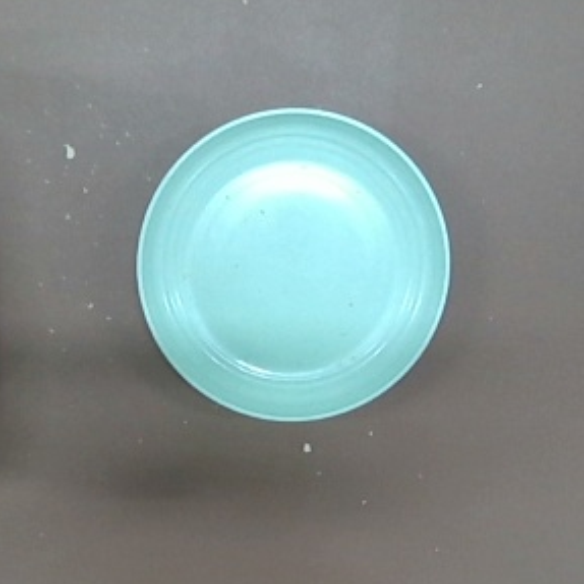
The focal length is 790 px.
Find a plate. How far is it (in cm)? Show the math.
Position in the image: (294, 249)
Endpoints: (294, 108), (294, 420)
Size in pixels = 420 - 108 = 312 px
Actual size ≈ 19.9 cm
Distance = focal length * actual size / size in pixels = 790 * 19.9 / 312 = 50.4 cm
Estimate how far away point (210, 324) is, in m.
0.53
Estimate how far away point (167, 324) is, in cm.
51.8
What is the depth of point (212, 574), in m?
0.58
